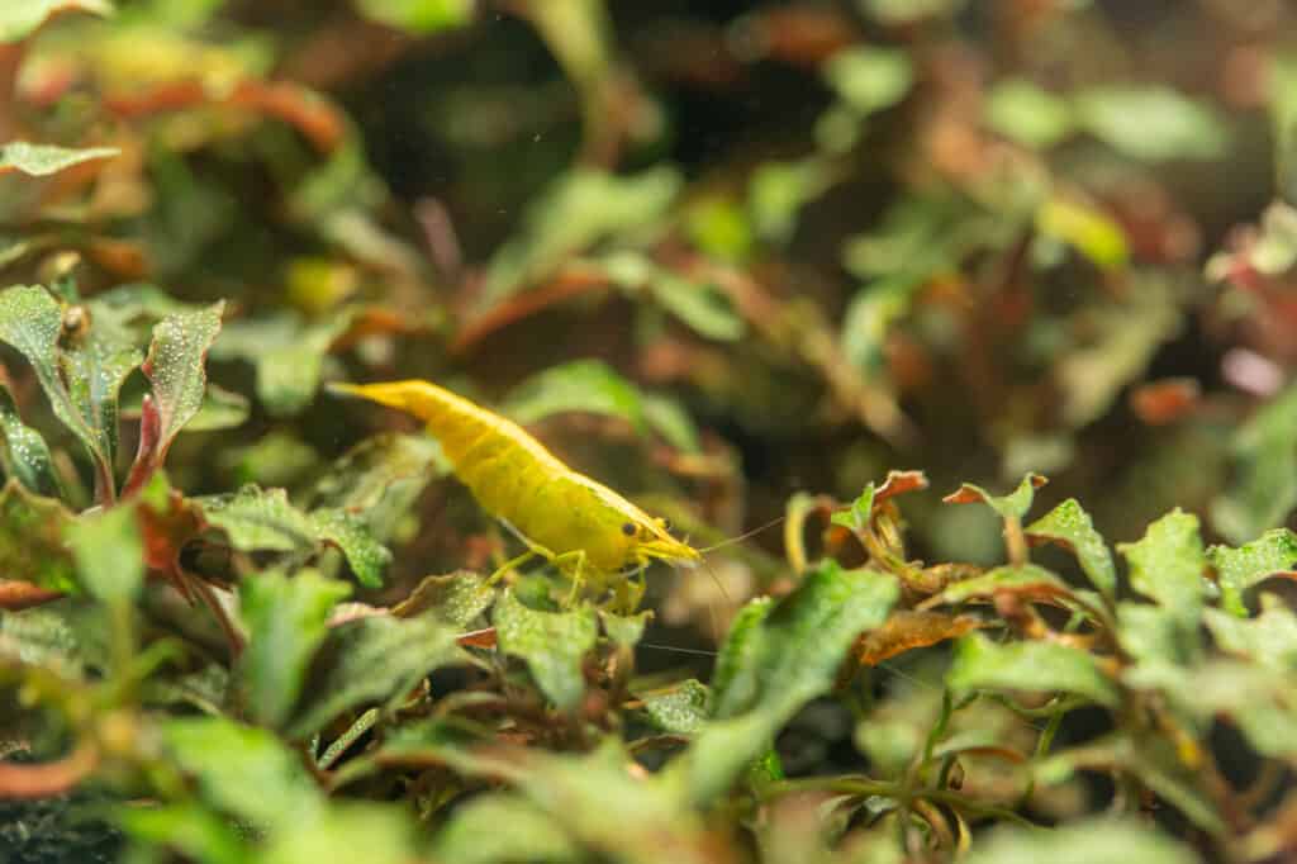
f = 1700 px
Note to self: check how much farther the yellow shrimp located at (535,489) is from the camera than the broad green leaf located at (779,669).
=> 2.9 cm
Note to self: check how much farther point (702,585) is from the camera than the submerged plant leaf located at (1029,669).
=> 3.9 cm
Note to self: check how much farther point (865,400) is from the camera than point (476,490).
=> 4.0 cm
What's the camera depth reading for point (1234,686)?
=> 8.3 cm
